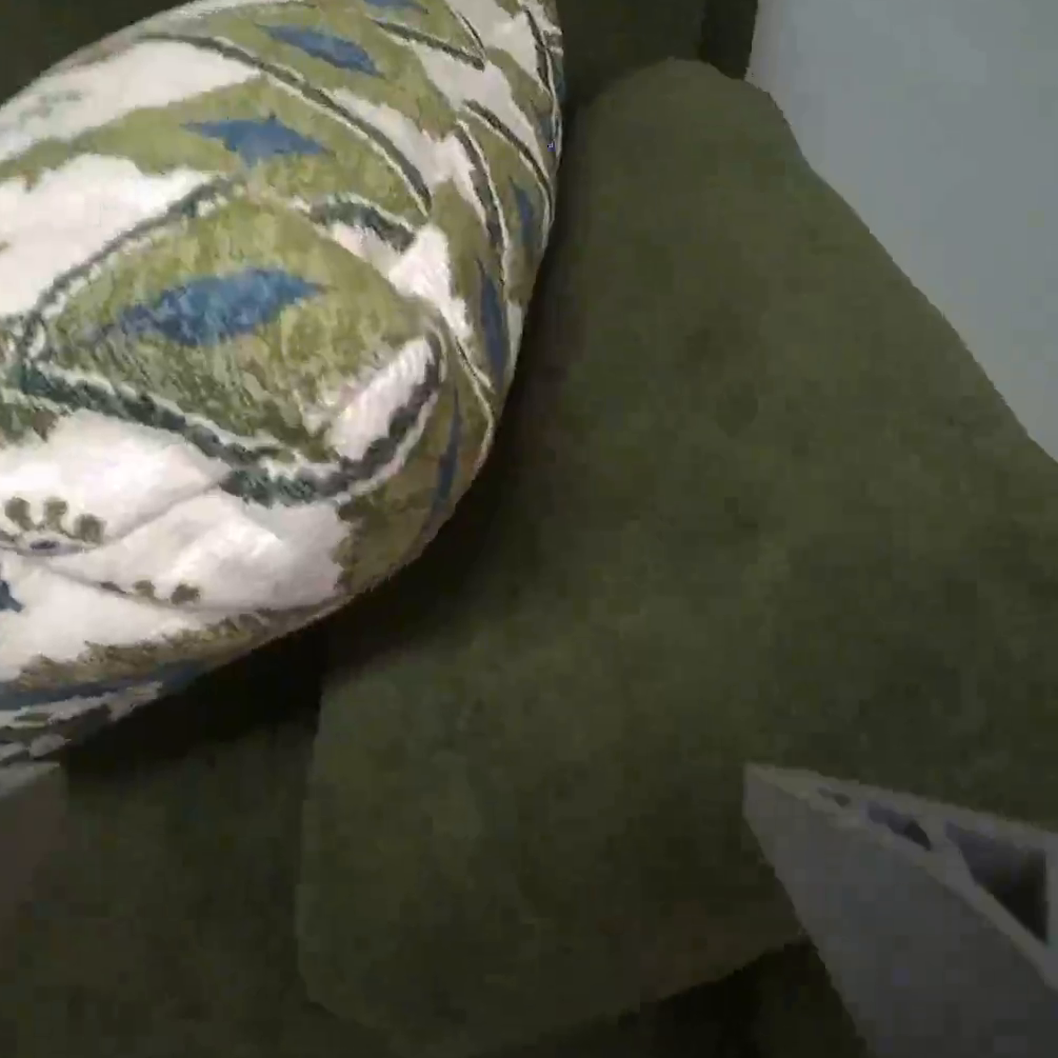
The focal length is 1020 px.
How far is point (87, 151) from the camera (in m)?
0.274
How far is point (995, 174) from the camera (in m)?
1.094
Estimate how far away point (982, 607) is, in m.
0.243
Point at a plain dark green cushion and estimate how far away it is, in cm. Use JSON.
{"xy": [762, 524], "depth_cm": 28.3}
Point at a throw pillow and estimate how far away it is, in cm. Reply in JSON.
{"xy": [163, 364], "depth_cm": 23.7}
